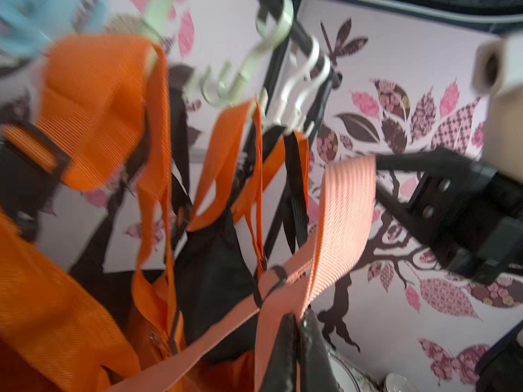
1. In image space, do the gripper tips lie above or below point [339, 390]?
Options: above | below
above
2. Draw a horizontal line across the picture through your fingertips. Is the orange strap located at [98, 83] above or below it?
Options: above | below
above
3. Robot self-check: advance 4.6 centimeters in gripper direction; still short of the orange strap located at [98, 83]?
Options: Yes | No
Yes
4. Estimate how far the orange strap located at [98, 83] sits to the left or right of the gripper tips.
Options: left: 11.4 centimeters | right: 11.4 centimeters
left: 11.4 centimeters
